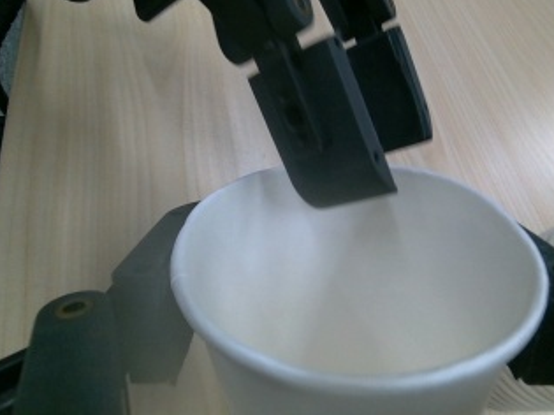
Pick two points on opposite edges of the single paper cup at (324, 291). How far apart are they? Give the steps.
True span ~ 6.4 cm
Endpoints: (173, 291), (547, 291)
Span in pixels = 547 - 173 = 374 px
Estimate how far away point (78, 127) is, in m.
0.195
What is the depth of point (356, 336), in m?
0.095
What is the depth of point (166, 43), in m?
0.241
